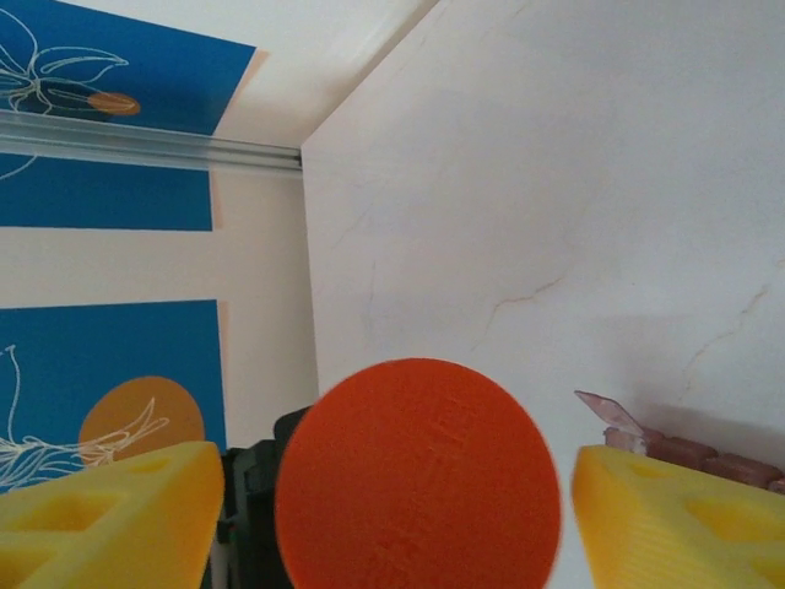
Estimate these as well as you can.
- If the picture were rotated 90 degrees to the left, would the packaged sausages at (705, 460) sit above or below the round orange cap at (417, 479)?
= above
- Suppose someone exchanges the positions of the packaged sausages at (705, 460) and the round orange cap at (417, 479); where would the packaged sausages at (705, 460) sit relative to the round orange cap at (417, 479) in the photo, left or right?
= left
